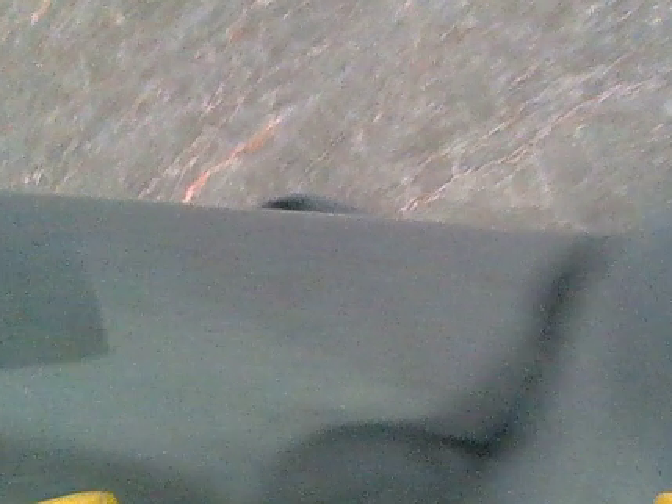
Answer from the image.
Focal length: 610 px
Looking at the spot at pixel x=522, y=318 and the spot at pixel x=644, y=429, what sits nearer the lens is the spot at pixel x=644, y=429.
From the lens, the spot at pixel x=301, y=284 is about 26.4 cm away.
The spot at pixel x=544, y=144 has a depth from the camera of 28.8 cm.
